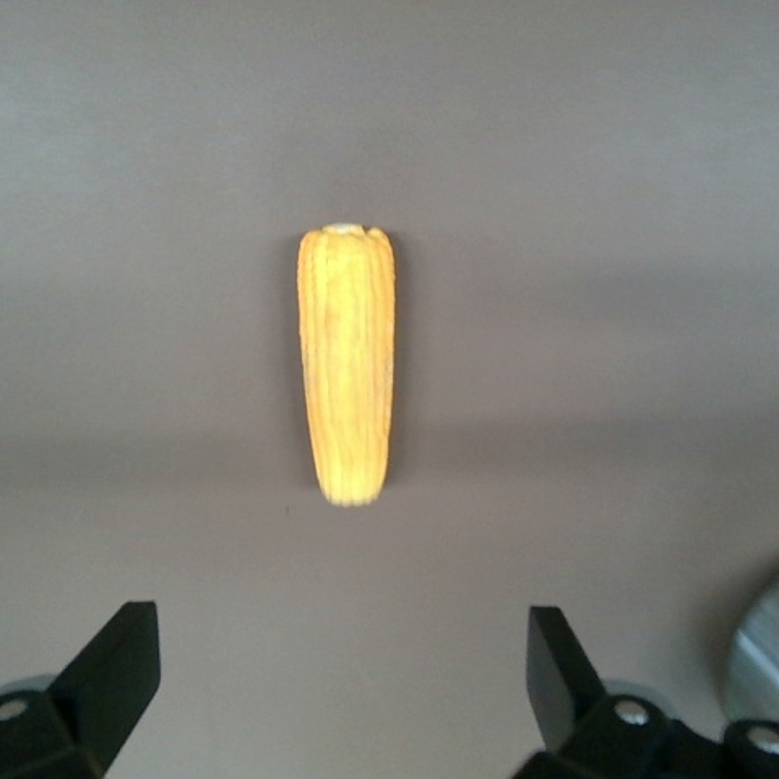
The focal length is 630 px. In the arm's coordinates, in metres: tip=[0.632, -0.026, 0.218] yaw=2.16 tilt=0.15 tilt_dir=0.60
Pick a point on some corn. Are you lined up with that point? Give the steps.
Corn: at (344, 268)
Spot straight below the gripper: (365, 415)
Gap right in the image ≈ -0.008 m
Gap up in the image ≈ 0.078 m
Image right, in the arm's axes = (cos(yaw), sin(yaw)) = (cos(2.16), sin(2.16)) = (-0.556, 0.831)
Image up, in the arm's axes = (-sin(yaw), cos(yaw)) = (-0.831, -0.556)
Move = gap right * image right + gap up * image up = -0.008 * (-0.556, 0.831) + 0.078 * (-0.831, -0.556) = (-0.060, -0.050) m
Target = tip + move = (0.632, -0.026) + (-0.060, -0.050) = (0.572, -0.076) m
Length of the move = sqrt((-0.060)^2 + (-0.050)^2) = 0.078 m
Lined up (within 0.02 m)? 0.078 >= 0.02, so no
